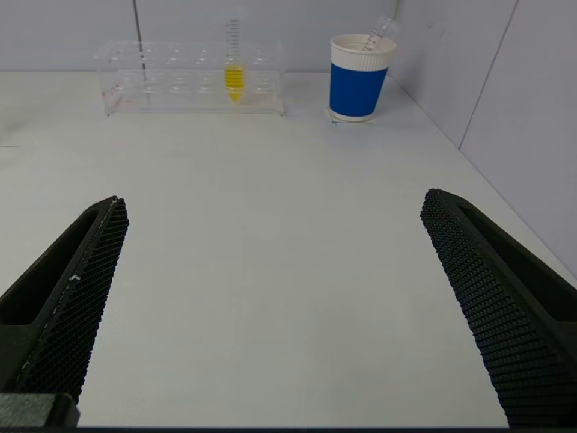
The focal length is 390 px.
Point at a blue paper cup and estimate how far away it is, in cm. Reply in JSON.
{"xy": [360, 67], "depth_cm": 45.3}
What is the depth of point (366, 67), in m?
0.45
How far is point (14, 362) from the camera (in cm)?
6.8
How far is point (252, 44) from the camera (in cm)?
62.5
